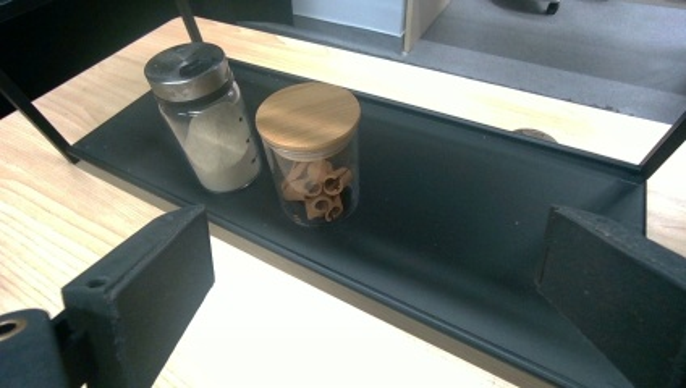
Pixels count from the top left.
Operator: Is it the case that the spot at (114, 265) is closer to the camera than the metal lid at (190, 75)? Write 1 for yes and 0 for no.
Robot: 1
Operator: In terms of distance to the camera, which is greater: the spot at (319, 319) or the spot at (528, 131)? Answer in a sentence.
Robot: The more distant is the spot at (528, 131).
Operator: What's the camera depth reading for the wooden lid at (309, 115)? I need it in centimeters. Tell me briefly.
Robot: About 21.8 centimeters.
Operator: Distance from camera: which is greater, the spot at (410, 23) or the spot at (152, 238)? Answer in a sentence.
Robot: That's the spot at (410, 23).
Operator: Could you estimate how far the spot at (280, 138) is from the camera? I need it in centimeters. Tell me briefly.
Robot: 20.6 centimeters, roughly.
